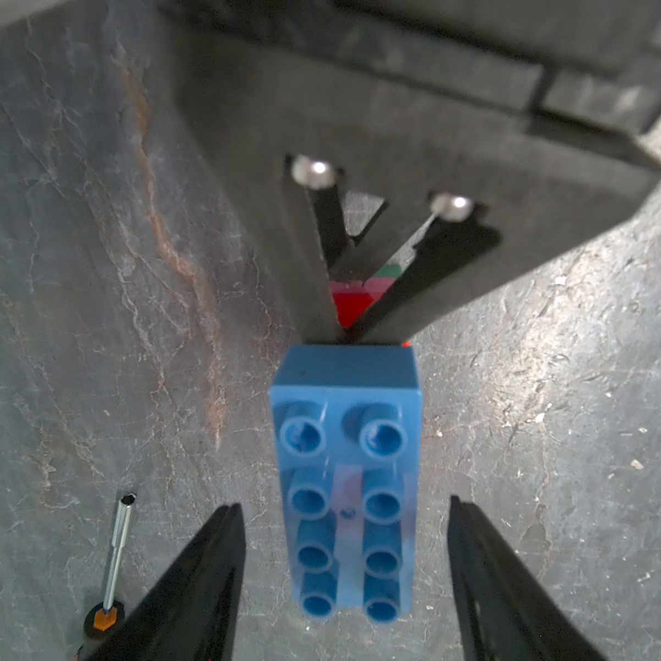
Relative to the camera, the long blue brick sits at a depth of 0.082 meters.
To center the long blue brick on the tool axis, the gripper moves 0.001 meters right and 0.026 meters up.
